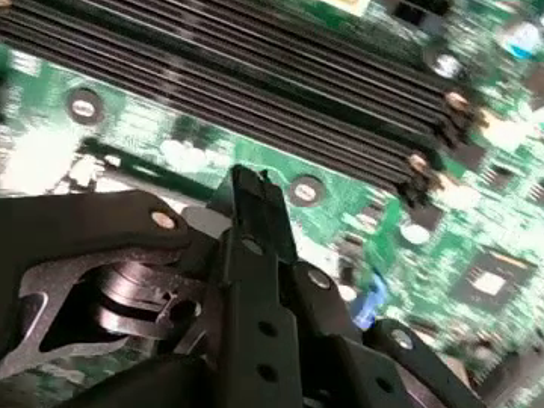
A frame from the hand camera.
How much distance separates the camera from the point at [108, 156], in cm? Number only.
19.3
Tell me the distance from the viewpoint to the point at [27, 251]. (Unit: cm) Number only.
8.7
What margin of depth does the point at [238, 132] have over the point at [52, 278], in cm? Number only.
9.0
I'd like the distance from the camera to the point at [138, 195]. (Unit: cm) Number only.
11.9
Measure the point at [352, 174] to the point at [52, 278], straight line. (Unit: cm) Number only.
11.4
Estimate the extra distance from the camera to the point at [352, 174] compared with the point at [283, 360]. (Unit: cm) Number only.
9.8
